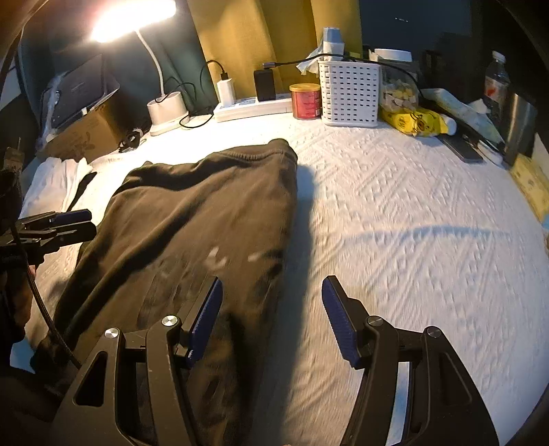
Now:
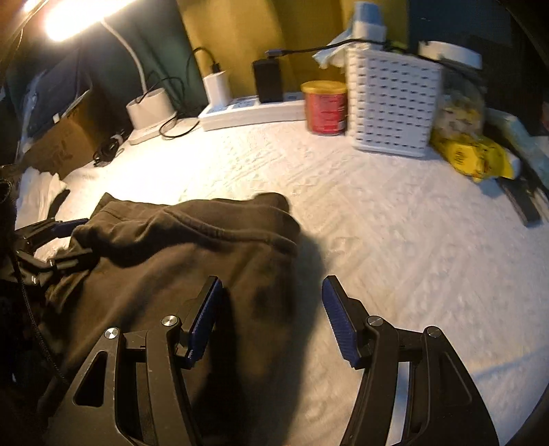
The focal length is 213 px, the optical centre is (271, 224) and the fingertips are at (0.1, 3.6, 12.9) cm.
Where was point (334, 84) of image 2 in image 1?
[311, 85]
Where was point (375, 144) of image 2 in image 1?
[340, 121]
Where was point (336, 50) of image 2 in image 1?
[312, 62]
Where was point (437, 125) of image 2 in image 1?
[382, 103]
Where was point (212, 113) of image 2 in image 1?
[223, 108]
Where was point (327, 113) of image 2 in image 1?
[308, 104]
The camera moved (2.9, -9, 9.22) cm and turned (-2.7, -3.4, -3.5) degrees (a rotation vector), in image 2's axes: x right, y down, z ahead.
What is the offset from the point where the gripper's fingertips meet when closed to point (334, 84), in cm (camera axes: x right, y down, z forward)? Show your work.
Same point in image 1: (311, 85)
Lens distortion: too large to triangulate
Depth ≈ 21.1 cm
Right of the camera ≈ 7.7 cm
Down from the camera ≈ -17.2 cm
From the fingertips = (right, down, depth) - fingertips = (7.7, -17.2, 21.1) - (0.1, 3.6, 12.9) = (7.6, -20.8, 8.2) cm
Between the fingers? no
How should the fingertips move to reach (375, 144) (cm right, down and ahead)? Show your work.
Same point in image 1: (340, 121)
Lens distortion: too large to triangulate
Depth ≈ 20.1 cm
Right of the camera ≈ 11.3 cm
Down from the camera ≈ -8.8 cm
From the fingertips = (right, down, depth) - fingertips = (11.3, -8.8, 20.1) - (0.1, 3.6, 12.9) = (11.2, -12.4, 7.2) cm
Between the fingers? no
